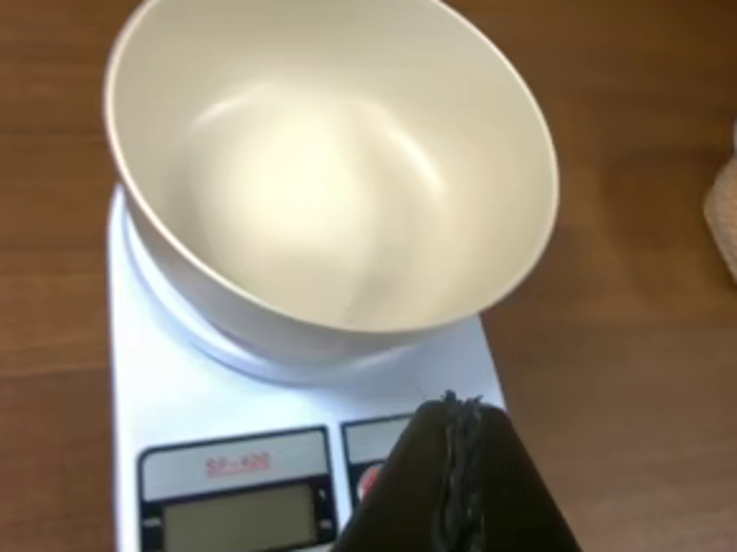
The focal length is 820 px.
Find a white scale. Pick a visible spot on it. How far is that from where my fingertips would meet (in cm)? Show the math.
Where the fingertips would meet: pixel (465, 447), depth ≈ 9.5 cm
White scale: pixel (254, 441), depth ≈ 29.6 cm
Ahead = object depth - fingertip depth = 29.6 - 9.5 = 20.1 cm
Right of the fingertips ≈ -7.8 cm
Down from the fingertips ≈ 6.9 cm
Total distance = √(ahead² + right² + down²) = √(20.1² + (-7.8)² + 6.9²) = 22.6 cm
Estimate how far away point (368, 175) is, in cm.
36.6
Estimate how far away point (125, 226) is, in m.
0.320
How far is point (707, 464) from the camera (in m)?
0.395
